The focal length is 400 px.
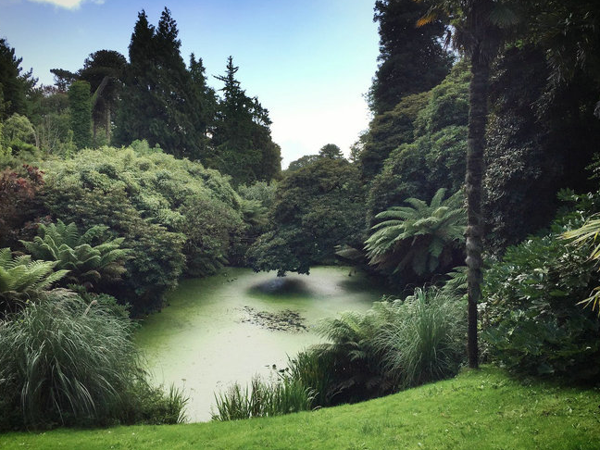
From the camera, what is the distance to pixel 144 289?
9.28 m

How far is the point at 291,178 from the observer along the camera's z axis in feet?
44.9

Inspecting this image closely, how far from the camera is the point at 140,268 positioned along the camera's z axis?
9.21 metres

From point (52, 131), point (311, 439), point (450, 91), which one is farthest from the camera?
point (52, 131)

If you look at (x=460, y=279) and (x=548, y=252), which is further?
(x=460, y=279)

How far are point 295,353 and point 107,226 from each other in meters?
5.41

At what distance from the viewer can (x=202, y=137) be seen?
81.9 ft

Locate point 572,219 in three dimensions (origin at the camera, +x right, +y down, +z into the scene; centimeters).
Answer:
(329, -6, 501)

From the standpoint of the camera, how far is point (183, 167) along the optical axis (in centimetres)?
1611

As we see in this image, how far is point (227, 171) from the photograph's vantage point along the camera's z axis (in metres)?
24.1

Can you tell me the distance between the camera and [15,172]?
900 cm

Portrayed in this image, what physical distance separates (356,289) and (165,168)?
814 centimetres

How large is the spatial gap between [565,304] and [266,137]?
26.1 m

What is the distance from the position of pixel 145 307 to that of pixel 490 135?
29.0 ft

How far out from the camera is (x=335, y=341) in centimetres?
675

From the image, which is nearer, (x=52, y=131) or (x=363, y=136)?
(x=363, y=136)

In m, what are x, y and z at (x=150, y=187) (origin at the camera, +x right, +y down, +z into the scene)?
(-4.68, -1.17, 12.30)

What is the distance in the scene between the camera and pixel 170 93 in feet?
76.3

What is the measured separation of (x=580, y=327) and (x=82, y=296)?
26.4 feet

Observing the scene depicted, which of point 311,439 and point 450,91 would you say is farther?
point 450,91

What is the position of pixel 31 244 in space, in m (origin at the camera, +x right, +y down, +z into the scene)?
(-5.39, 0.40, 7.78)

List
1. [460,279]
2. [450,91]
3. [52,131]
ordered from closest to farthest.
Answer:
[460,279] < [450,91] < [52,131]

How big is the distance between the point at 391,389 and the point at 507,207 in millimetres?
4439
